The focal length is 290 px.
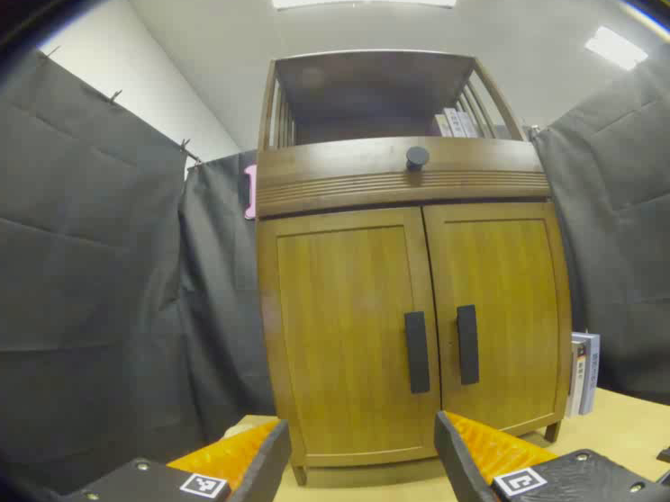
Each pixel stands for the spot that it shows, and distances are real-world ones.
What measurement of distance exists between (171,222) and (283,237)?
1.14 meters

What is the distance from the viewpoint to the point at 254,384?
1.11m

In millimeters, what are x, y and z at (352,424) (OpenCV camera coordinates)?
(25, 327, 400)

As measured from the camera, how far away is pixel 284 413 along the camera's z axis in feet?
1.35

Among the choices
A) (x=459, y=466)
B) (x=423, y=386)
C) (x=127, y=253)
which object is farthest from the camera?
(x=127, y=253)

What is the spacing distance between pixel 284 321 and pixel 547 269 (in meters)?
0.48

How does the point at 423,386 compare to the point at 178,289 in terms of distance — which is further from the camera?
the point at 178,289

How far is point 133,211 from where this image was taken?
3.532 feet

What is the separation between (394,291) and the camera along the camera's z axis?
439mm

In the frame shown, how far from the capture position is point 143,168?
45.61 inches

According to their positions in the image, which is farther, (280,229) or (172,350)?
(172,350)

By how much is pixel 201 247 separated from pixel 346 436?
114.0 cm

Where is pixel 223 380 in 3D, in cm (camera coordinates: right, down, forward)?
(-52.1, 66.1, 112.6)

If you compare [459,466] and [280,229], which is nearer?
[459,466]

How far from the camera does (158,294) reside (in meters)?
1.10

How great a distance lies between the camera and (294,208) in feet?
1.56

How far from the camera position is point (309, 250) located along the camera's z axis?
0.46 m

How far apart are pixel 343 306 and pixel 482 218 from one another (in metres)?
0.29

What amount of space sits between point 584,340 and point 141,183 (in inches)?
70.17

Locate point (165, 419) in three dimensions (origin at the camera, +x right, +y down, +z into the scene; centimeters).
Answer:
(-71.9, 75.9, 83.7)

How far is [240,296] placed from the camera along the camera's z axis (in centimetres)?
120.6

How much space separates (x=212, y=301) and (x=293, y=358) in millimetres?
922

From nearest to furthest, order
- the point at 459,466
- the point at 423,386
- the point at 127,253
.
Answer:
the point at 459,466
the point at 423,386
the point at 127,253
